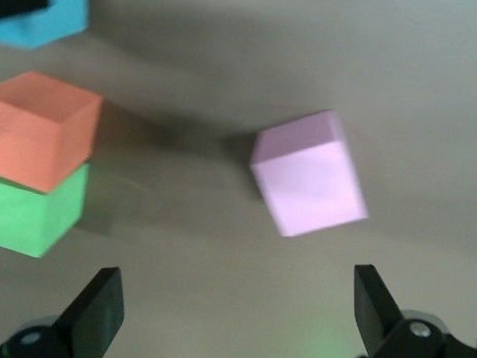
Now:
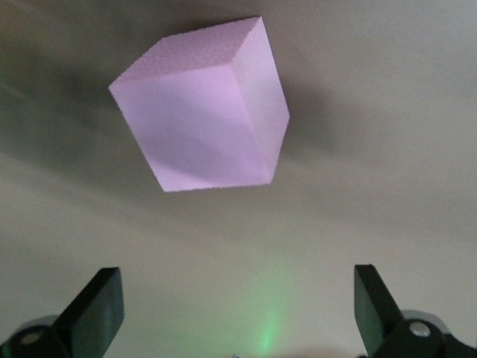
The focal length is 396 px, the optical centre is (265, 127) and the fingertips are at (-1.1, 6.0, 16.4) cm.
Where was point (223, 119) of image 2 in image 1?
[331, 177]
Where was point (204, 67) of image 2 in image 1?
[318, 145]
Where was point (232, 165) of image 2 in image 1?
[337, 209]
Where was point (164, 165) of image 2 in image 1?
[289, 216]
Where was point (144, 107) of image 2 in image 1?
[277, 176]
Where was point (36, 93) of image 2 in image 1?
[155, 185]
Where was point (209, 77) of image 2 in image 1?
[322, 150]
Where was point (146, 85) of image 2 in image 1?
[279, 160]
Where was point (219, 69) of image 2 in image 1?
[329, 145]
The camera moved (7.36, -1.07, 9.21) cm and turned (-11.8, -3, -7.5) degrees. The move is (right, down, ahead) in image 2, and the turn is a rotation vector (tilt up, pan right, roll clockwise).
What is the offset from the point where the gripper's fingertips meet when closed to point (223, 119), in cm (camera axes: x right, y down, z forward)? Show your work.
Same point in image 1: (331, 177)
Lens distortion: small
Corrected for the turn = (331, 177) rotated by (11.8, 3, 7.5) degrees = (350, 105)
Disparity in x = 350 - 223 = 127 px
Pixels from centre = 350 - 265 = 85 px
Depth = (focal length * move right - pixels from centre * move ahead) / disparity = (396 * 7.36 - 85 * 9.21) / 127 = (2914.56 - 782.85) / 127 = 2131.71 / 127 = 16.8 cm
Right of the camera = (x - centre x) * depth / focal length = (223 - 265) * 16.8 / 396 = -1.8 cm
Down from the camera = (y - centre y) * depth / focal length = (119 - 127) * 16.8 / 396 = -0.3 cm
From the fingertips = (right, down, depth) - fingertips = (-1.8, -0.3, 16.8) - (-1.1, 6.0, 16.4) = (-0.7, -6.3, 0.4) cm
Is that point where the fingertips would close? no
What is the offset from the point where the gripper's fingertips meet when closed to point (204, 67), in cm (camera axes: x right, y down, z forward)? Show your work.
Same point in image 1: (318, 145)
Lens distortion: small
Corrected for the turn = (318, 145) rotated by (11.8, 3, 7.5) degrees = (342, 71)
Disparity in x = 342 - 204 = 138 px
Pixels from centre = 342 - 265 = 77 px
Depth = (focal length * move right - pixels from centre * move ahead) / disparity = (396 * 7.36 - 77 * 9.21) / 138 = (2914.56 - 709.17) / 138 = 2205.39 / 138 = 16.0 cm
Right of the camera = (x - centre x) * depth / focal length = (204 - 265) * 16.0 / 396 = -2.5 cm
Down from the camera = (y - centre y) * depth / focal length = (67 - 127) * 16.0 / 396 = -2.4 cm
From the fingertips = (right, down, depth) - fingertips = (-2.5, -2.4, 16.0) - (-1.1, 6.0, 16.4) = (-1.4, -8.4, -0.4) cm
Is that point where the fingertips would close? no
